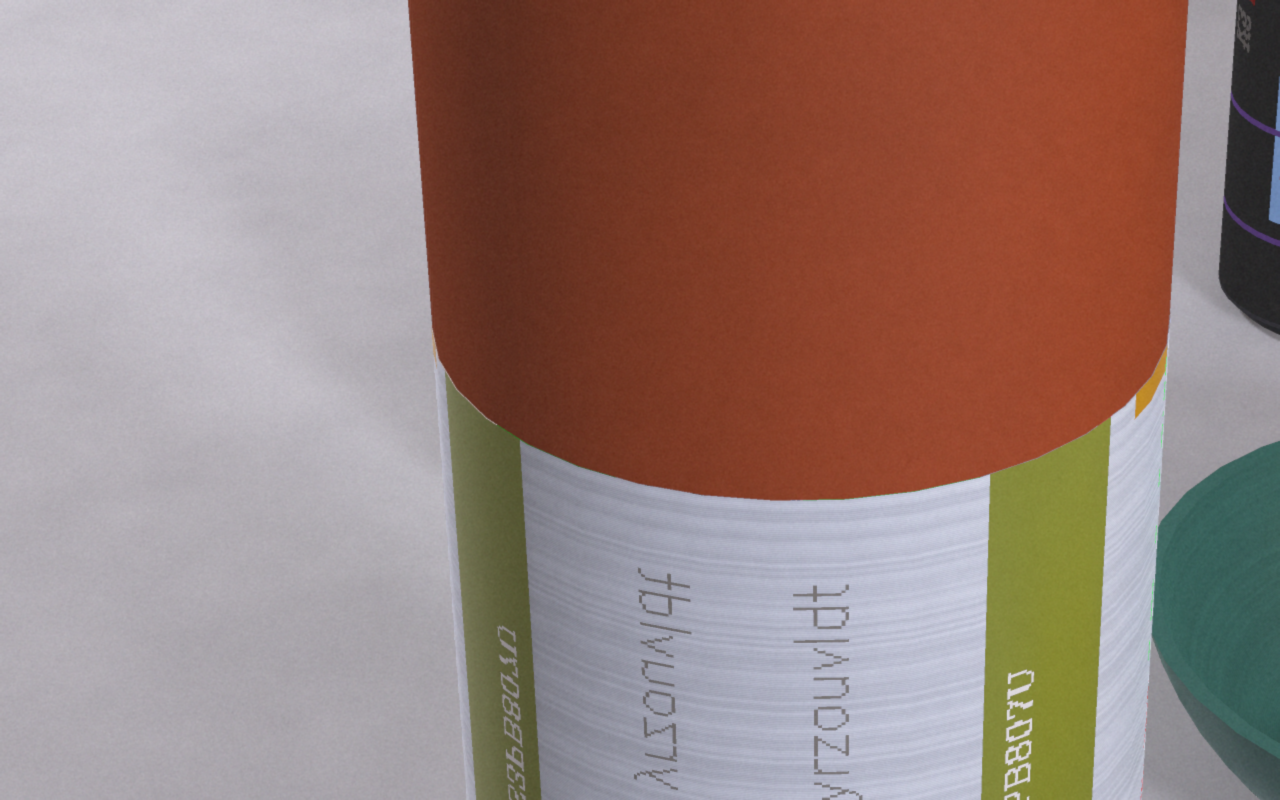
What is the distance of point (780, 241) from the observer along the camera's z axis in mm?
328

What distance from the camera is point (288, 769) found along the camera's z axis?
563 mm

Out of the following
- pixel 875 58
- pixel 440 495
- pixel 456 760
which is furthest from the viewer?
pixel 440 495

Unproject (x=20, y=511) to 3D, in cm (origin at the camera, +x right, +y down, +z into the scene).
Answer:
(-12.4, 2.2, 64.0)

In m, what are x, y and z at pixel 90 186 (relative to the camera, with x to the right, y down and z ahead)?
(-0.132, -0.051, 0.765)

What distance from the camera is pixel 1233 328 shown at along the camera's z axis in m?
0.688

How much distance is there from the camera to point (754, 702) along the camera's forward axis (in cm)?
35.8

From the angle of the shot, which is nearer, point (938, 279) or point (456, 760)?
point (938, 279)

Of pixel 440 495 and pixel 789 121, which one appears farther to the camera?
pixel 440 495

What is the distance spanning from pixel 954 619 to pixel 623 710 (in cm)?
4.0

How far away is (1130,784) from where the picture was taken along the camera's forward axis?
0.395 metres

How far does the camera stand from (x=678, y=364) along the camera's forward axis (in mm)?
338

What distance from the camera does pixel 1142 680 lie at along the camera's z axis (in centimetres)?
39.1

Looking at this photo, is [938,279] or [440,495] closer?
[938,279]

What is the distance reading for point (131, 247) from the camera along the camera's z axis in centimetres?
73.7

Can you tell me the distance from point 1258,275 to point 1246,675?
0.146 m

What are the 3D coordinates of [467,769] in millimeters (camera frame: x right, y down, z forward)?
(-22, 47, 406)

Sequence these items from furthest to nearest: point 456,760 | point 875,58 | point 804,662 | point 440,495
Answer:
point 440,495 → point 456,760 → point 804,662 → point 875,58

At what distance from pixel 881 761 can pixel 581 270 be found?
6.9 cm

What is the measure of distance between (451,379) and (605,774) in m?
0.050

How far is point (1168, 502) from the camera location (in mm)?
629

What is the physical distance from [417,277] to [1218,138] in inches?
7.84
